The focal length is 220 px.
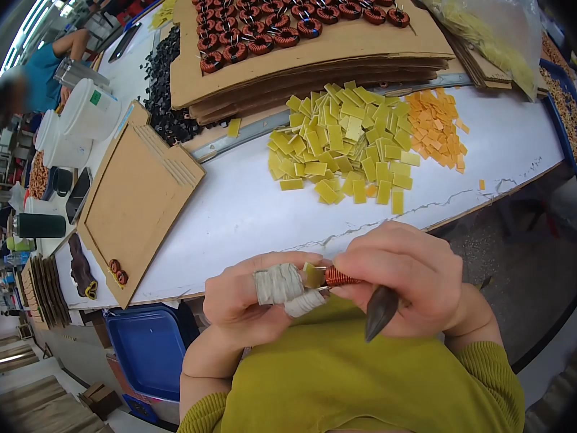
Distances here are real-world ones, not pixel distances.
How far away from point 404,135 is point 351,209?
0.401ft

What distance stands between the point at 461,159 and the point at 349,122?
17.6cm

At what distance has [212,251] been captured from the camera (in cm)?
30.1

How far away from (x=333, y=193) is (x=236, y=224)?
0.133 m

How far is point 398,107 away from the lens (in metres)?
0.245

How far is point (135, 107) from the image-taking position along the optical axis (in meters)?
0.297

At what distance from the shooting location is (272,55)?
0.189 m

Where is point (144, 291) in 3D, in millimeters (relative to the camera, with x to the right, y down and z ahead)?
(-262, 137, 326)

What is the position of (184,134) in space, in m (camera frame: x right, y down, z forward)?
(-0.155, -0.124, 0.291)

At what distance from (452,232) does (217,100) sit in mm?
931

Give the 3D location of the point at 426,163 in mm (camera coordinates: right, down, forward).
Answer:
(182, -70, 244)

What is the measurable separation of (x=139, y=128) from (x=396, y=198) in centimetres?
41.4

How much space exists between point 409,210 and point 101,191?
0.543m

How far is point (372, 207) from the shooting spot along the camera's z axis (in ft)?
0.850

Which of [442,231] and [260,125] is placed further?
[442,231]

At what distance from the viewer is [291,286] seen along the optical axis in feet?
0.404

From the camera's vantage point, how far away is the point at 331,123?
0.231m

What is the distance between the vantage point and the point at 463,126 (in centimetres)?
22.8

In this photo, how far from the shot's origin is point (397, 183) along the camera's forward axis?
25.2 cm
